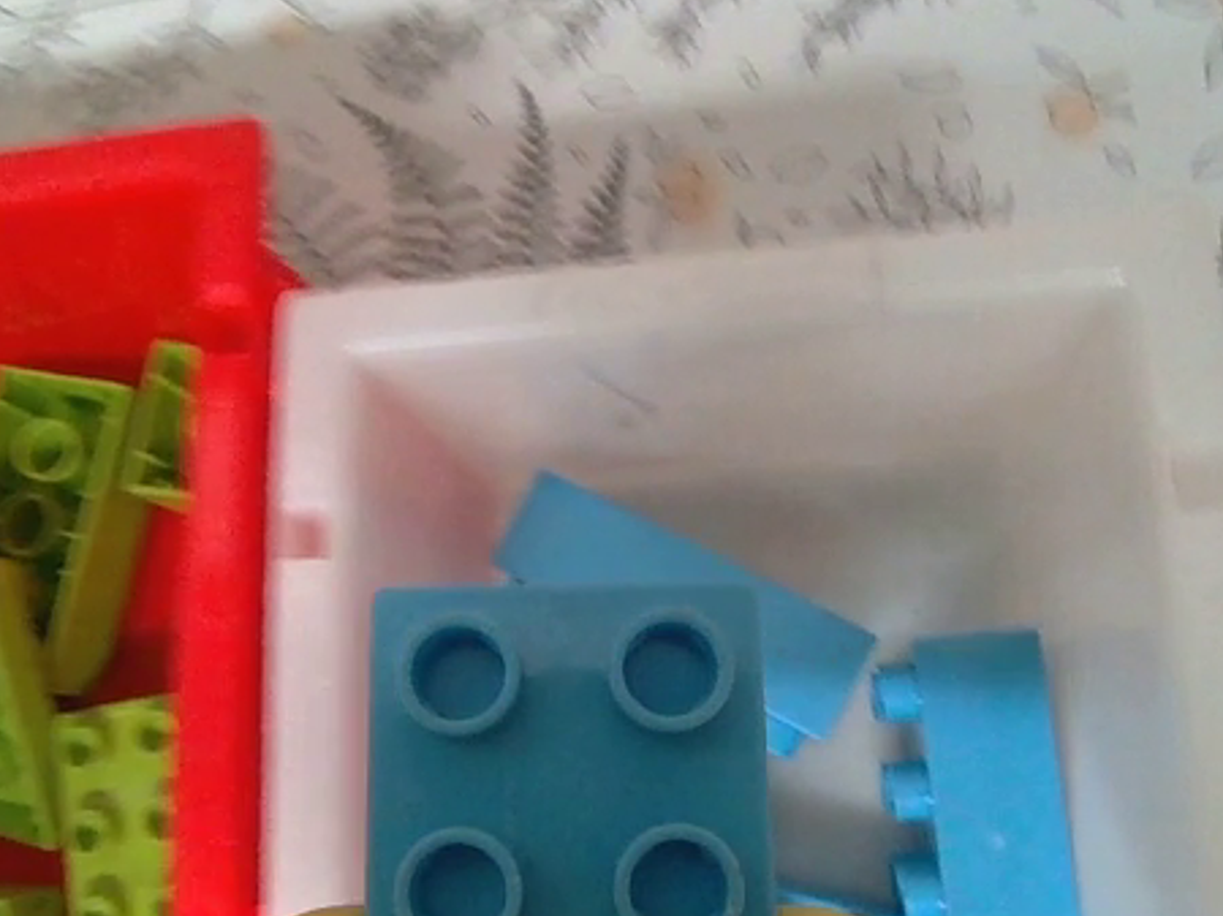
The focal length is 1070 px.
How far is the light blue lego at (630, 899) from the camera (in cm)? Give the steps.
Physical size ≈ 3.1 cm
Edge pixels: (368, 899), (773, 899)
Size in the image = 773 − 368 = 405 px
Distance from the camera = focal length × physical size / size in the image = 1070 × 3.1 / 405 = 8.2 cm
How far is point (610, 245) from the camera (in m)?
0.226
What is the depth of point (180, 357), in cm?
21.2
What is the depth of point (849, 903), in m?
0.184
